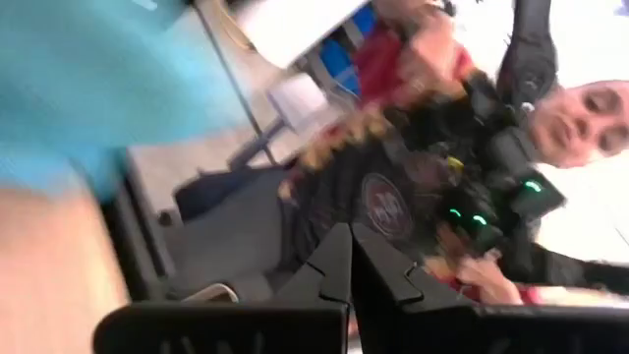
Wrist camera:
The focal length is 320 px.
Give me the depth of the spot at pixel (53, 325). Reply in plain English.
In this image, the depth of the spot at pixel (53, 325) is roughly 12.9 cm.

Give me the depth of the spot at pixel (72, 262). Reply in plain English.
In this image, the depth of the spot at pixel (72, 262) is roughly 14.6 cm.

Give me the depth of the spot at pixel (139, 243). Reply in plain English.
In this image, the depth of the spot at pixel (139, 243) is roughly 17.5 cm.

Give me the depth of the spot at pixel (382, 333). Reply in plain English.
In this image, the depth of the spot at pixel (382, 333) is roughly 6.9 cm.

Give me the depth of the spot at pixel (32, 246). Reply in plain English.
In this image, the depth of the spot at pixel (32, 246) is roughly 13.7 cm.

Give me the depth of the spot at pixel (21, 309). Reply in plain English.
In this image, the depth of the spot at pixel (21, 309) is roughly 12.4 cm.

